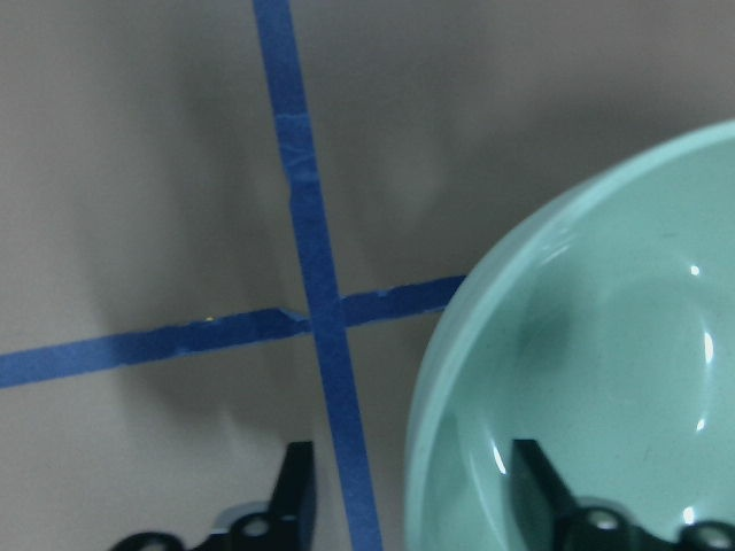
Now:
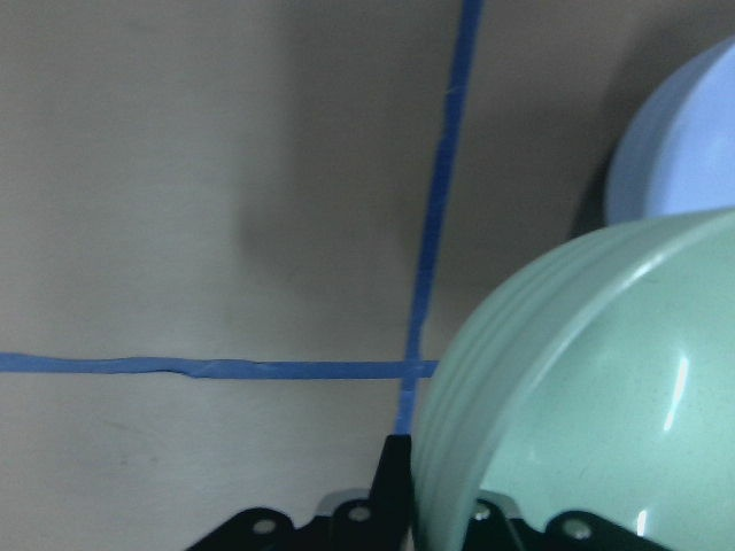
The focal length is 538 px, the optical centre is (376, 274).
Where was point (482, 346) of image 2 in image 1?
moved
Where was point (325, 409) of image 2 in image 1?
out of view
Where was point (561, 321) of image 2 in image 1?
moved
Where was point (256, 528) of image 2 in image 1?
on the gripper
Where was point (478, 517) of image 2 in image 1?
on the gripper
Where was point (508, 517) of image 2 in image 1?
on the gripper
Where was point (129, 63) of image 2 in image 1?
out of view
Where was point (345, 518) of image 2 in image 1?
on the gripper
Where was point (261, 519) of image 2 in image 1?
on the gripper
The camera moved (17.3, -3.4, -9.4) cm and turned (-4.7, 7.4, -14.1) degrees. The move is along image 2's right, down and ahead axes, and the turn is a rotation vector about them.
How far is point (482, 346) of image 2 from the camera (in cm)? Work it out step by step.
Same point in image 1: it moved, so can't triangulate
Estimated depth ≈ 12.5 cm
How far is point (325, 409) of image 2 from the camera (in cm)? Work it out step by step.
Same point in image 1: out of view, so can't triangulate
Estimated depth ≈ 30.9 cm
